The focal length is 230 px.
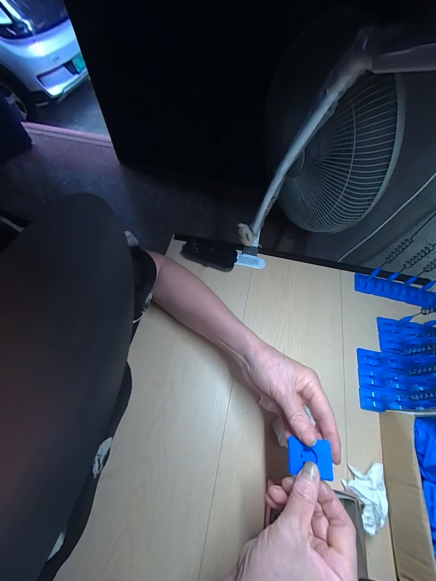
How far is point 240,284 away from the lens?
0.488m

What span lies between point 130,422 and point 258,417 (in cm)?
20.4

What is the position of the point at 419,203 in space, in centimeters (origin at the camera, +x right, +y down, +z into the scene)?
(50.1, -21.6, 57.8)

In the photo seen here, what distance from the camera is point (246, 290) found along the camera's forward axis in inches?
18.89

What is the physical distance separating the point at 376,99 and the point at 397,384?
47.2 cm

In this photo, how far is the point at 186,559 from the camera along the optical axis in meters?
0.303

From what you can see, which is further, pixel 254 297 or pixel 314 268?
pixel 314 268

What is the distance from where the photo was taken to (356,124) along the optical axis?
0.422 m

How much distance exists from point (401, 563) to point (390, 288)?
42.4 centimetres

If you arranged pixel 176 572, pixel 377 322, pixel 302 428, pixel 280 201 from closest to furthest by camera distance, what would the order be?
pixel 302 428, pixel 176 572, pixel 377 322, pixel 280 201

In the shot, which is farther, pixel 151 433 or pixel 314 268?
pixel 314 268

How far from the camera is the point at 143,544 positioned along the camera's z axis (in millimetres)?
309

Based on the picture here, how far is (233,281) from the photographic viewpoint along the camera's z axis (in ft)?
1.616

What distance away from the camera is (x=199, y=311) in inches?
14.10

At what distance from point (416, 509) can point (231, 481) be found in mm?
233

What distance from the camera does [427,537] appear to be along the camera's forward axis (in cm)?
27.2

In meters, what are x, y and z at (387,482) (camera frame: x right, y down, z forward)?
(0.243, 0.275, 0.334)

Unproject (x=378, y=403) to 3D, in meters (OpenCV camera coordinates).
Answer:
(0.267, 0.189, 0.389)

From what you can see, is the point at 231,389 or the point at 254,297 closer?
the point at 231,389

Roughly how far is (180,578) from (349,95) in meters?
0.738

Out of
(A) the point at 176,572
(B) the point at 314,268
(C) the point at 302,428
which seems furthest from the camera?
(B) the point at 314,268

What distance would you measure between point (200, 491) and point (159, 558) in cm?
8.5

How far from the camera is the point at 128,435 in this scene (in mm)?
359
